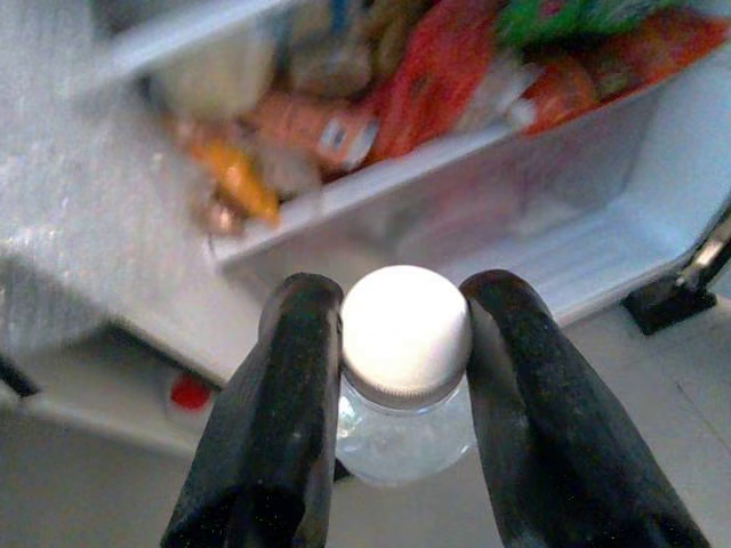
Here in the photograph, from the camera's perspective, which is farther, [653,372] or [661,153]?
[653,372]

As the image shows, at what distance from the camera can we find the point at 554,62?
43.6 cm

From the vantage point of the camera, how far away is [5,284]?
230 mm

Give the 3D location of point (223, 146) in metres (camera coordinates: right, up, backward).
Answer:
(-0.141, 0.121, -0.440)

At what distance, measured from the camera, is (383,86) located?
1.464 ft

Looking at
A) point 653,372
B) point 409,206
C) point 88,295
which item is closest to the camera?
point 88,295

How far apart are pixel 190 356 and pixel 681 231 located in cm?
62.0

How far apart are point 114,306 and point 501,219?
483 millimetres

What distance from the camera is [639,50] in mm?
435

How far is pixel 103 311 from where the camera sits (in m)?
0.277

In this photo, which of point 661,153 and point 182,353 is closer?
point 182,353

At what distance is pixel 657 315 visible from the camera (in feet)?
2.197

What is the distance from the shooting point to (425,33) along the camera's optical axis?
1.342 ft

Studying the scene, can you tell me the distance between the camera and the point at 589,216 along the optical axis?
682 millimetres

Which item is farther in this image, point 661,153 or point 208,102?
point 661,153

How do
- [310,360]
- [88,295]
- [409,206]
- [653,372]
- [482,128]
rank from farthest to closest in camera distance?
1. [653,372]
2. [409,206]
3. [482,128]
4. [88,295]
5. [310,360]

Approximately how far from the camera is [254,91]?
443 millimetres

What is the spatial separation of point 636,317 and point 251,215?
0.566 m

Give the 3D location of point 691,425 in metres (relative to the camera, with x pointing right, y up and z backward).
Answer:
(0.424, -0.201, -0.618)

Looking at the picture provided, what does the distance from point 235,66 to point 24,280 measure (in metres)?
0.270

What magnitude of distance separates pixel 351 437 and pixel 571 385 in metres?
0.067

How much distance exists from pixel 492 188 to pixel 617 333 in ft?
1.026

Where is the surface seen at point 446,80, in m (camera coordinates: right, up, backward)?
(0.065, 0.170, -0.410)
